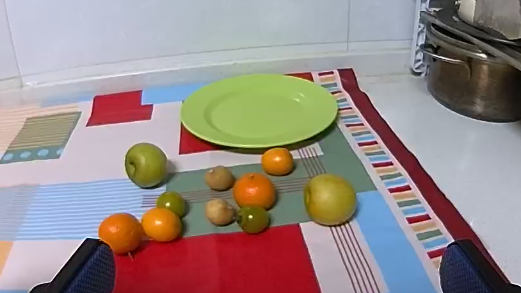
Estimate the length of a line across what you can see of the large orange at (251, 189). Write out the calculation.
Physical size: about 4.3 cm
Edge pixels: (233, 187), (276, 193)
Size in pixels = sqrt((276 - 233)^2 + (193 - 187)^2) = 43 px
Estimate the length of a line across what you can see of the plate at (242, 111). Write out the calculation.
Physical size: about 21.8 cm
Edge pixels: (181, 111), (336, 111)
Size in pixels = 336 - 181 = 155 px
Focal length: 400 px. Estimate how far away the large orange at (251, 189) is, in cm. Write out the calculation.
Depth = focal length * physical size / size in pixels = 400 * 4.3 / 43 = 40.0 cm
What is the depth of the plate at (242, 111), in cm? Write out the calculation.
Depth = focal length * physical size / size in pixels = 400 * 21.8 / 155 = 56.3 cm
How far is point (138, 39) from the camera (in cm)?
61.0
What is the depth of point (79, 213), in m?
0.381
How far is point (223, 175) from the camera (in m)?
0.412
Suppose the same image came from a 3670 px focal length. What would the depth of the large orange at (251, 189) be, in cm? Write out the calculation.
Depth = focal length * physical size / size in pixels = 3670 * 4.3 / 43 = 367.0 cm
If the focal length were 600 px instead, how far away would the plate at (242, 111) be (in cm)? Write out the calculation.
Depth = focal length * physical size / size in pixels = 600 * 21.8 / 155 = 84.4 cm
